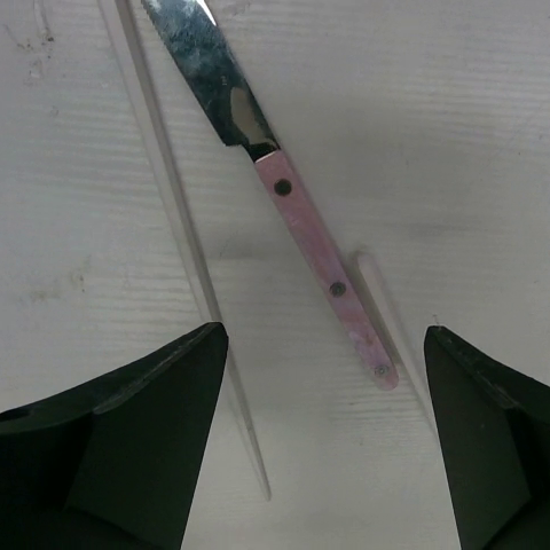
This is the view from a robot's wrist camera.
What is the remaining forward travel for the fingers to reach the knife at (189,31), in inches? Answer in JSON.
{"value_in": 2.7}

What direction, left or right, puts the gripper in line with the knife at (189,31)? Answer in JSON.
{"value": "left"}

